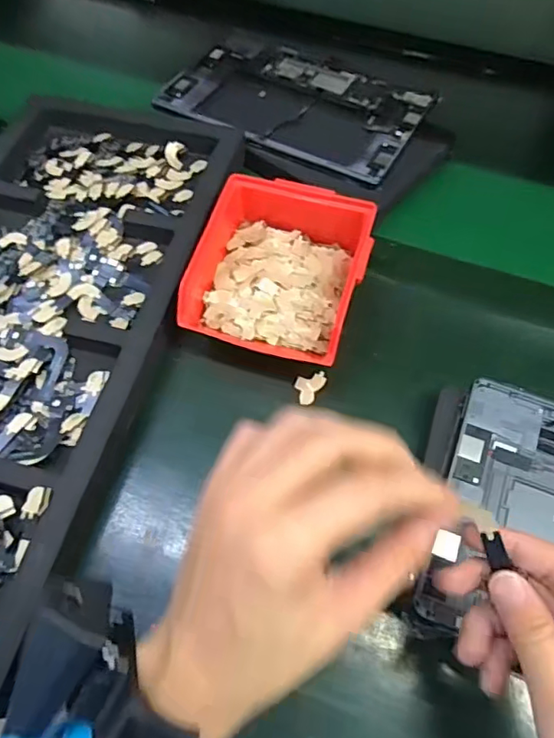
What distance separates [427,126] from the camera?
1.725 feet

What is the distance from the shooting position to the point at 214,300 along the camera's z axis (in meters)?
0.425

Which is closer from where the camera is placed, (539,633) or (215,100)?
(539,633)

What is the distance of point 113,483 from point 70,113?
37.8cm

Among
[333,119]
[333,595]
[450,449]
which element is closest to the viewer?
[333,595]

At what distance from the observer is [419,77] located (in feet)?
1.883

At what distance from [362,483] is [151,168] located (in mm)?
401

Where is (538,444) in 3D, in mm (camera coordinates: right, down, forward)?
(177, 51, 363)

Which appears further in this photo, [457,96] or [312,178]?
[457,96]

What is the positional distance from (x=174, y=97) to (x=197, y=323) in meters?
0.288

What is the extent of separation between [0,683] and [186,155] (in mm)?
439

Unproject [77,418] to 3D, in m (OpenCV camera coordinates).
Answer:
(-0.145, 0.036, 0.390)

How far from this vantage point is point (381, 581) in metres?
0.228

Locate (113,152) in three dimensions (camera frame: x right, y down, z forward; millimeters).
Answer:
(-156, -207, 513)

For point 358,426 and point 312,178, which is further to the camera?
point 312,178

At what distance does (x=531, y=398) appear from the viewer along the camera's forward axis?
37.8cm

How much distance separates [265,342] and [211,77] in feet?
1.100

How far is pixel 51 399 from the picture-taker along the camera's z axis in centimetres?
39.6

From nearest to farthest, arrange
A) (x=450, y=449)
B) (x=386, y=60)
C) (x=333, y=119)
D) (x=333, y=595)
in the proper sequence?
(x=333, y=595) < (x=450, y=449) < (x=333, y=119) < (x=386, y=60)

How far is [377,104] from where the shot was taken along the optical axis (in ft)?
1.802

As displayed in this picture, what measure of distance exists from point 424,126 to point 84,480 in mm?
448

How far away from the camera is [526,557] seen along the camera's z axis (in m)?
0.249

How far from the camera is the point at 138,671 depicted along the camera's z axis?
0.229 m
